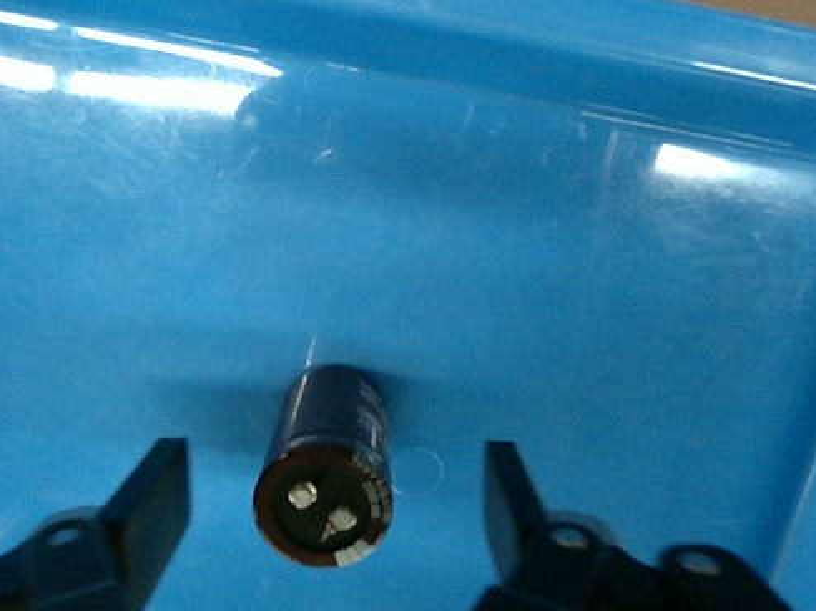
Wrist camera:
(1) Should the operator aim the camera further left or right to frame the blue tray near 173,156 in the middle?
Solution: left
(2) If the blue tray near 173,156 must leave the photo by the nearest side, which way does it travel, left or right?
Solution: left
